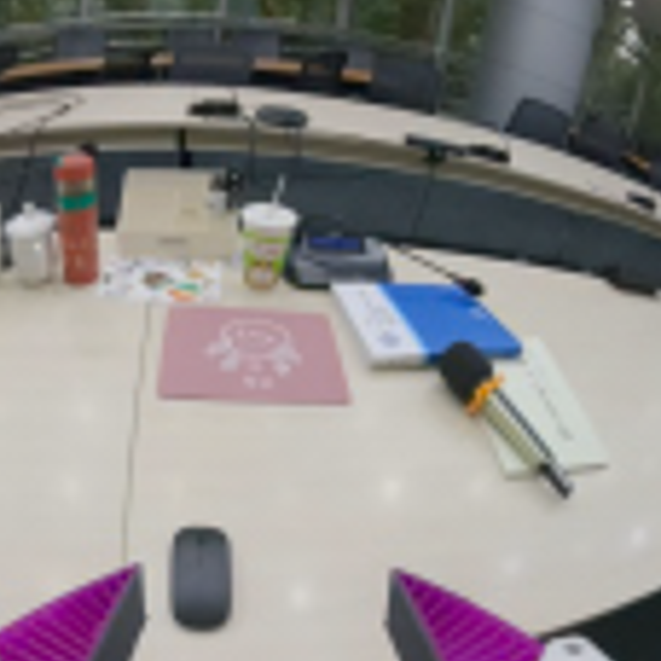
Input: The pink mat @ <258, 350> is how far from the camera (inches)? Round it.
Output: 29 inches
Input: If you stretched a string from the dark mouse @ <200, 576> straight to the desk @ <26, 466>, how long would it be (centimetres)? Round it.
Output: 25 centimetres
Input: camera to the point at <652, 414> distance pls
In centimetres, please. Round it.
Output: 83 centimetres
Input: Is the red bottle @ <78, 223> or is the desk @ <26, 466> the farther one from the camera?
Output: the red bottle
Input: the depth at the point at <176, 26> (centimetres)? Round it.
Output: 437 centimetres
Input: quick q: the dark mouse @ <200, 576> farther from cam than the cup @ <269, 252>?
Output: no
